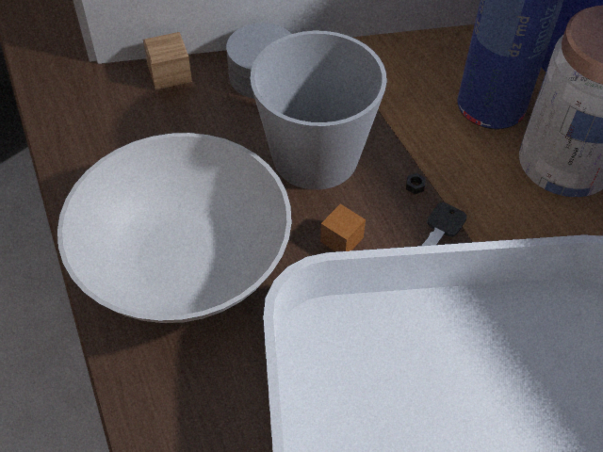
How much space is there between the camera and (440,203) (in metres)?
0.567

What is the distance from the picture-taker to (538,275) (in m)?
0.525

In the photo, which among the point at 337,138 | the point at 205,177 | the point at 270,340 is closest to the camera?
the point at 270,340

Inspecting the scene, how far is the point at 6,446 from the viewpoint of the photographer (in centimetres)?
129.9

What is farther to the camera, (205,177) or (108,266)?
(205,177)

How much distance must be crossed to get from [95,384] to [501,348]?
0.250 meters

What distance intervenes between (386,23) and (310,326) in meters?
0.289

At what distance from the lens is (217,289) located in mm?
522

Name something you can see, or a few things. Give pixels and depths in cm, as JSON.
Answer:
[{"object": "block", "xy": [168, 60], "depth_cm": 61.4}]

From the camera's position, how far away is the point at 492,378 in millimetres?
488

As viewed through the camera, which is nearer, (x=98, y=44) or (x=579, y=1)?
(x=579, y=1)

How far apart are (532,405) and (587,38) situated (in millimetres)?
225

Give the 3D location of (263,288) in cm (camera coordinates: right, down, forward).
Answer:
(-2.5, 4.1, 52.8)

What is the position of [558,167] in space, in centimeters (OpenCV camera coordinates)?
(17.5, -4.0, 54.9)

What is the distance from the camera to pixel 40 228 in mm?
1555

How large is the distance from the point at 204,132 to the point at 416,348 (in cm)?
23.4

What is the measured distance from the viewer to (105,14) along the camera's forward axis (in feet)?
2.015

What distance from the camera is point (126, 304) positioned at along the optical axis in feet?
1.635
